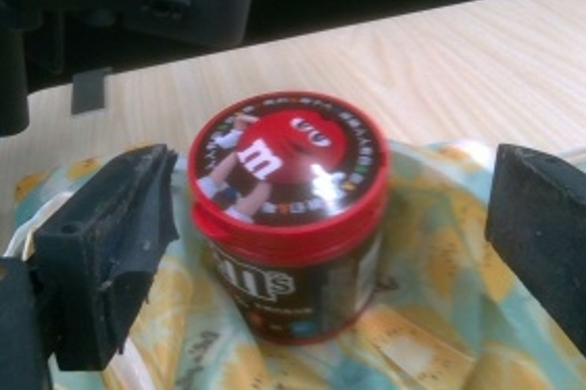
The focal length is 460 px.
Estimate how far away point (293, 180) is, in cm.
13.3
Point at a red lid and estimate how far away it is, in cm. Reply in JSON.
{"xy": [288, 159], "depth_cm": 13.8}
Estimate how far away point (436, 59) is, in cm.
31.1
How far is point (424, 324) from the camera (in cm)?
16.7
